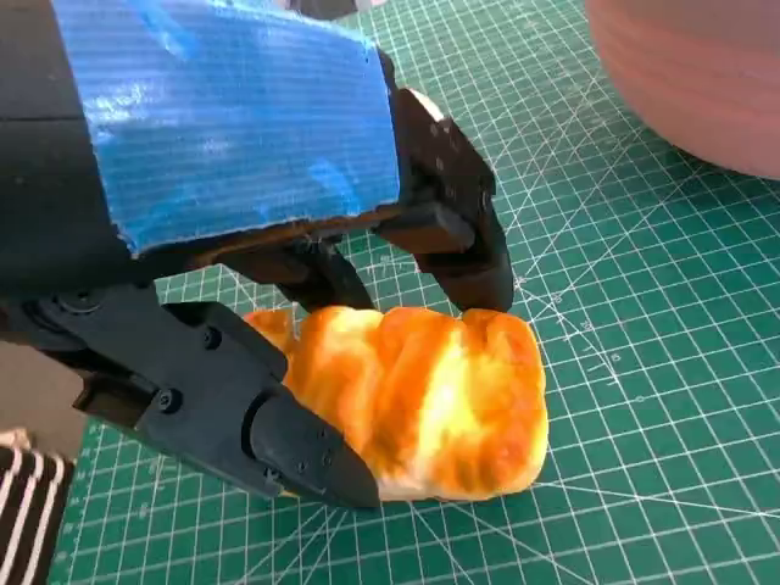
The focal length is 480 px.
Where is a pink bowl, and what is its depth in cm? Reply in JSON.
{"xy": [691, 63], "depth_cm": 13.6}
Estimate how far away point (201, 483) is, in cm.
17.8
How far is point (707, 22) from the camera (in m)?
0.123
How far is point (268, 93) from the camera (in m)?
0.062
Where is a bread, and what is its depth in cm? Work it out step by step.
Pixel: (434, 395)
Edge pixels: (396, 309), (398, 499)
Size in the image = sqrt((398 - 396)**2 + (499 - 309)**2) = 190 px
Real size ~ 5.4 cm
Depth = focal length * real size / size in the image = 480 * 5.4 / 190 = 13.6 cm
